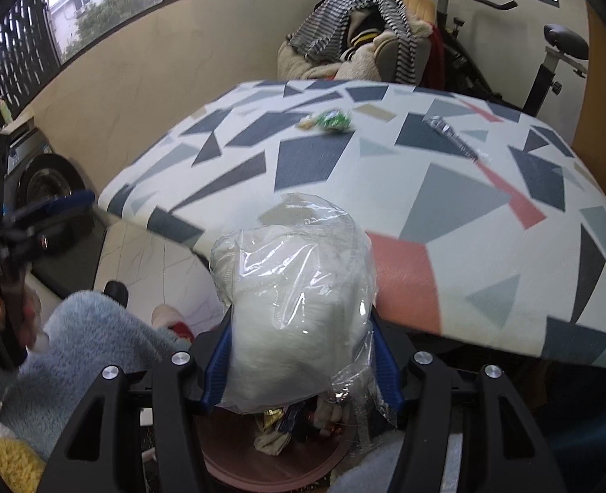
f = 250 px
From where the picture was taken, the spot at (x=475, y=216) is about 7.9 in away.
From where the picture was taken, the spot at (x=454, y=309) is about 6.1 in away.
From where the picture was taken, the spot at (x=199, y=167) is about 13.8 in away.
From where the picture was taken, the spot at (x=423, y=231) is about 8.0 in away.
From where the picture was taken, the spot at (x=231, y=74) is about 38.0 in away.
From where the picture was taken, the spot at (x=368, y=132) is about 13.1 in away.
